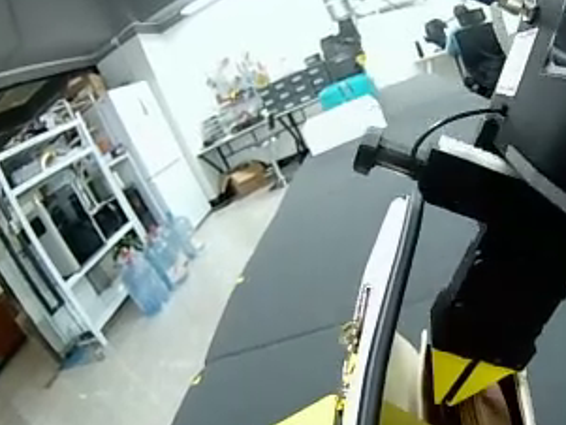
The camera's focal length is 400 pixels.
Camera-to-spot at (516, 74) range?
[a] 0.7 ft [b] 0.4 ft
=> b
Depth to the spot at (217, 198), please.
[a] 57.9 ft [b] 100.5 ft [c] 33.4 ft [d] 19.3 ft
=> d
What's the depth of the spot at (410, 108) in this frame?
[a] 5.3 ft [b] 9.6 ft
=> a
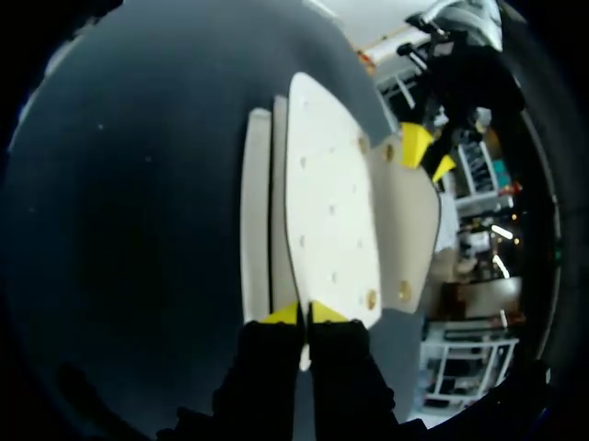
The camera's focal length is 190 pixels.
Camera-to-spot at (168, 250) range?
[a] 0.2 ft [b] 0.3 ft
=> b
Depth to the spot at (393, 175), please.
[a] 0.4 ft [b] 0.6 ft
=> b
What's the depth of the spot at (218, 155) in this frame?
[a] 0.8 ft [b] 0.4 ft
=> b
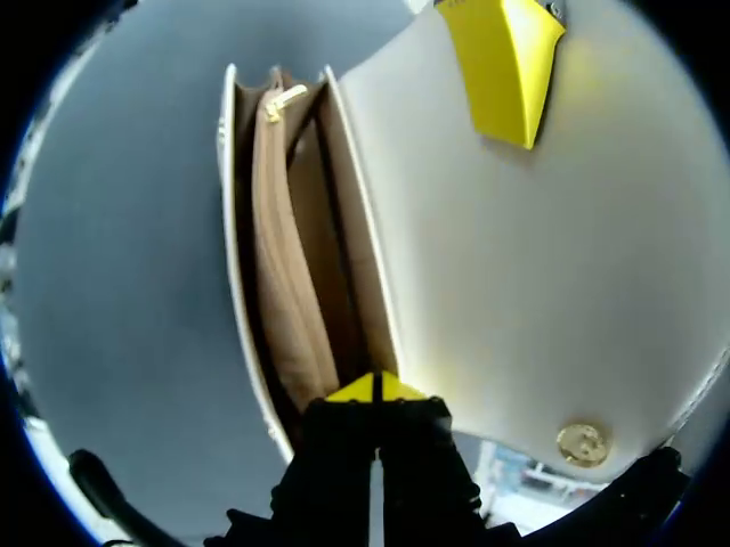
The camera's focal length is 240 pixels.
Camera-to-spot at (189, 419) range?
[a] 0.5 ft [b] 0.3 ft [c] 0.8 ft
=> a
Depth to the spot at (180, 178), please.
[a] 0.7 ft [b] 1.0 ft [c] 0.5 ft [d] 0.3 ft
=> c
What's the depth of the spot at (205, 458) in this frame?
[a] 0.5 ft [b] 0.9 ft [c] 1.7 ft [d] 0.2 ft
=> a
